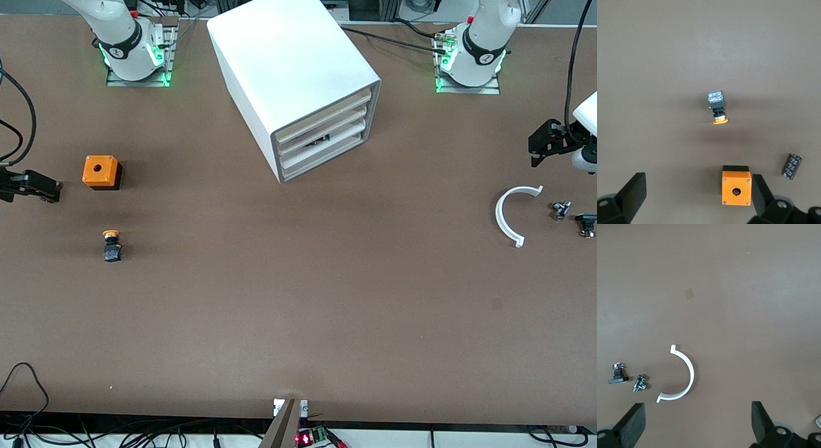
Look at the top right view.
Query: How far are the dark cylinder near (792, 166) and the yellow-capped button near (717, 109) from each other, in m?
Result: 0.244
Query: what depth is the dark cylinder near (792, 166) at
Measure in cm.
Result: 46.5
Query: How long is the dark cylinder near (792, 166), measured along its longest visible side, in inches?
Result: 2.6
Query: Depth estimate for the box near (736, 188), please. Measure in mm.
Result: 456
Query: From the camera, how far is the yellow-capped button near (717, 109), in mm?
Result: 447
